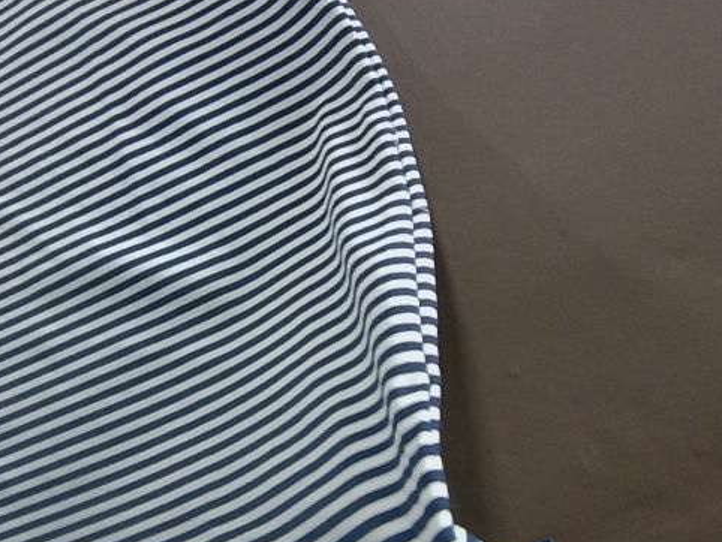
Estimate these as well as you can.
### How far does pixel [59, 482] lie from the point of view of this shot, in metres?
0.277 metres

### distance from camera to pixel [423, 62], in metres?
0.261 metres

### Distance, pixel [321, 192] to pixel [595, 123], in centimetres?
10.2 centimetres

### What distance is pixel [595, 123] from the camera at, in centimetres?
23.8 centimetres

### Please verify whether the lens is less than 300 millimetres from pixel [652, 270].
yes

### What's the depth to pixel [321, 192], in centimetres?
26.1 centimetres

